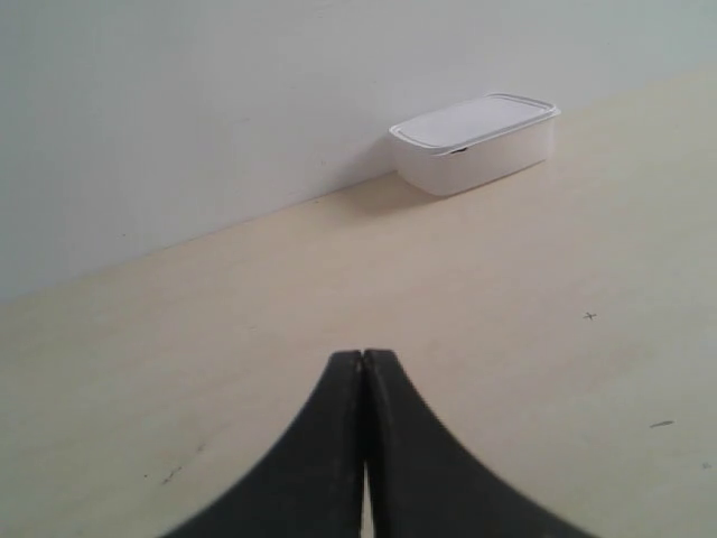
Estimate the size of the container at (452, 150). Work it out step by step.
True size ≈ 19.4 cm
Edge pixels: (396, 167), (554, 119)
Apparent size = √((554 − 396)² + (167 − 119)²) = 165 px
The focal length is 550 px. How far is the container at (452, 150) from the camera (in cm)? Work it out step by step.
Distance = focal length × true size ÷ apparent size = 550 × 19.4 ÷ 165 = 64.7 cm
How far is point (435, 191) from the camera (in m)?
0.65
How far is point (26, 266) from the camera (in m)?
0.61
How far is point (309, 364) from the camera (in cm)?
42.8
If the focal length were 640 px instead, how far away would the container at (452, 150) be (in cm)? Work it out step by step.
Distance = focal length × true size ÷ apparent size = 640 × 19.4 ÷ 165 = 75.2 cm
